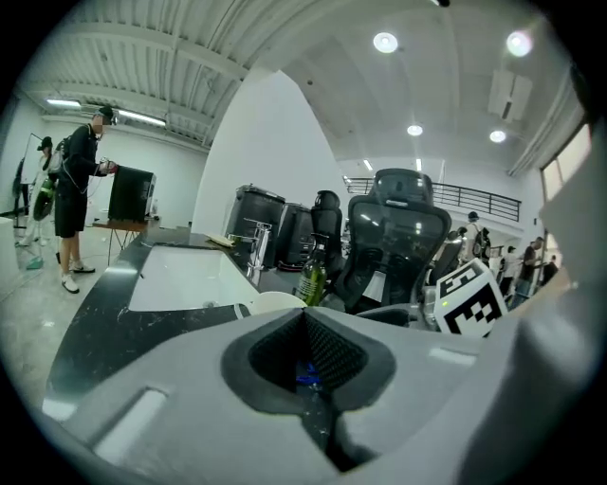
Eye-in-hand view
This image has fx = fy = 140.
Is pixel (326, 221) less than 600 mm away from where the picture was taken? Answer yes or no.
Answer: no
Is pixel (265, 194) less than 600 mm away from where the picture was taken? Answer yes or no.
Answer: no
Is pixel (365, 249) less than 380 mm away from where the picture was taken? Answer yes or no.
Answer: no
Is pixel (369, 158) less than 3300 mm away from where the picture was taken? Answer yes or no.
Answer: no
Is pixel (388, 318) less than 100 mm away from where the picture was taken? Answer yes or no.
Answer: no
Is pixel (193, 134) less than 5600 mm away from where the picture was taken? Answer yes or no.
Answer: yes
